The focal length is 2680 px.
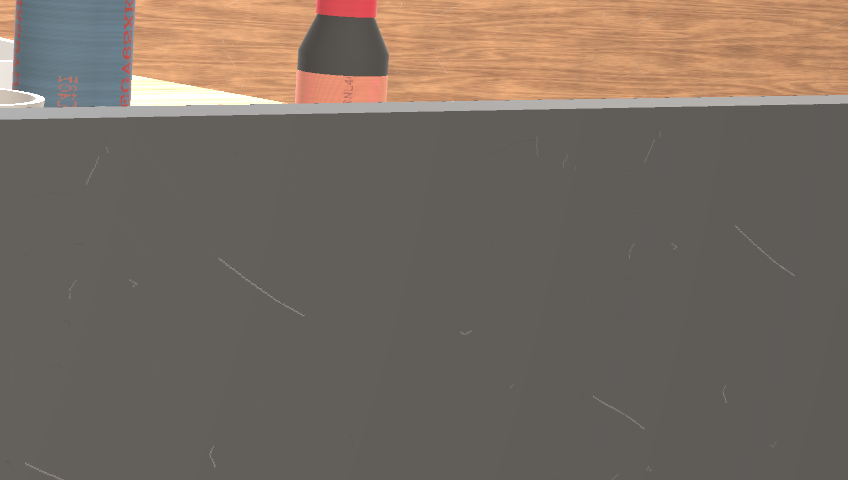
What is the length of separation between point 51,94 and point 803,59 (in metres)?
3.400

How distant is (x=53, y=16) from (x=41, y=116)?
1.988ft

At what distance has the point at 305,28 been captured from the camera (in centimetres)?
414.5

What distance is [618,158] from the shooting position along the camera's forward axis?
0.692m

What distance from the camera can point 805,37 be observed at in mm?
4472

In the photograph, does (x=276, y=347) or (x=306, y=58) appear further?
(x=306, y=58)

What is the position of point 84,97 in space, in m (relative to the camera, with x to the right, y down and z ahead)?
(-0.150, -0.063, 1.182)

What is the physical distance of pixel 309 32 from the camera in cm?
130.5

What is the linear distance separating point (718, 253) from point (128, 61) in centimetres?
52.6

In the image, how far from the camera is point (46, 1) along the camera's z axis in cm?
117.6

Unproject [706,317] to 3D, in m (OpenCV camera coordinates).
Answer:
(0.076, 0.021, 0.724)

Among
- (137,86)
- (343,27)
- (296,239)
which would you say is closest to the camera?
(296,239)

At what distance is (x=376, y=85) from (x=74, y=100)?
0.584 ft

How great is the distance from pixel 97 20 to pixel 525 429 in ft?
1.777

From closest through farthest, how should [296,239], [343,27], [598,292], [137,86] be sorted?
[296,239], [598,292], [343,27], [137,86]

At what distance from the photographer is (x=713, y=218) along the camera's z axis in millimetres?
720

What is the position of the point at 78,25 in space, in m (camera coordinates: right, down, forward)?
(-0.152, -0.094, 1.176)

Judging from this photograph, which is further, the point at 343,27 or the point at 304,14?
the point at 304,14

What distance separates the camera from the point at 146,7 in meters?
4.047

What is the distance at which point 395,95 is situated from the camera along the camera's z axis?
4218 millimetres

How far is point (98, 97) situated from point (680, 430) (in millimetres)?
521

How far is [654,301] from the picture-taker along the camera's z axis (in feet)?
2.327

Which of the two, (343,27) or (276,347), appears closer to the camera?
(276,347)
